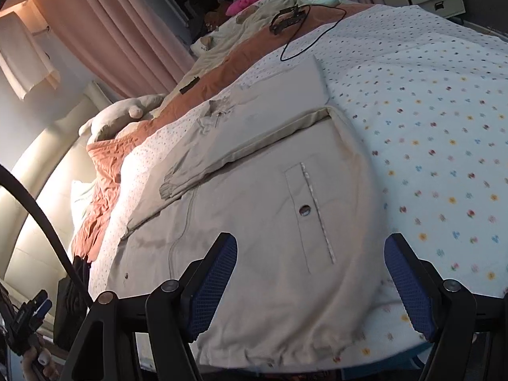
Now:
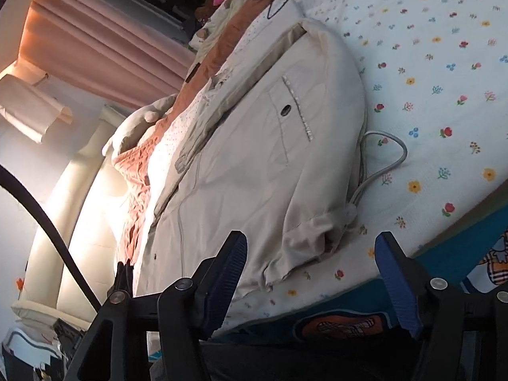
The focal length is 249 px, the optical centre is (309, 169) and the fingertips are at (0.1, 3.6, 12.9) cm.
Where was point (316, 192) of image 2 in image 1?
[344, 321]
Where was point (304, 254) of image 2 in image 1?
[324, 354]
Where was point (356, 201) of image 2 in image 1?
[363, 321]
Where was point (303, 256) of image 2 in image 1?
[324, 355]
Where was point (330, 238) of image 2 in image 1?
[345, 347]
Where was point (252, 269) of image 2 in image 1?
[272, 350]
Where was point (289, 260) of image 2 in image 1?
[312, 356]
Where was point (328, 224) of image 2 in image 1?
[348, 340]
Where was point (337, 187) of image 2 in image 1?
[359, 320]
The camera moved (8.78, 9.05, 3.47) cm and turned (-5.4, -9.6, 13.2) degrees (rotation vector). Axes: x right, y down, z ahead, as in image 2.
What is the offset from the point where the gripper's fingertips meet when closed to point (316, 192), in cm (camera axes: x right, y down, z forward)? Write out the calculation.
Match in image 1: (344, 321)
Lens distortion: too large to triangulate
Estimated depth ~ 18.1 cm
Right of the camera = (x - centre x) * depth / focal length = (316 - 309) * 18.1 / 249 = 0.5 cm
Down from the camera = (y - centre y) * depth / focal length = (192 - 169) * 18.1 / 249 = 1.7 cm
From the fingertips = (right, down, depth) - fingertips = (0.5, 1.7, 18.1) - (0.1, 3.6, 12.9) = (0.4, -1.9, 5.2) cm
Between the fingers? no
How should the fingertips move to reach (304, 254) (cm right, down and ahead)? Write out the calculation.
Match in image 1: (324, 354)
Lens distortion: too large to triangulate
Estimated depth ~ 18.1 cm
Right of the camera ~ -0.4 cm
Down from the camera ~ 6.5 cm
From the fingertips = (right, down, depth) - fingertips = (-0.4, 6.5, 18.1) - (0.1, 3.6, 12.9) = (-0.5, 2.9, 5.2) cm
Between the fingers? no
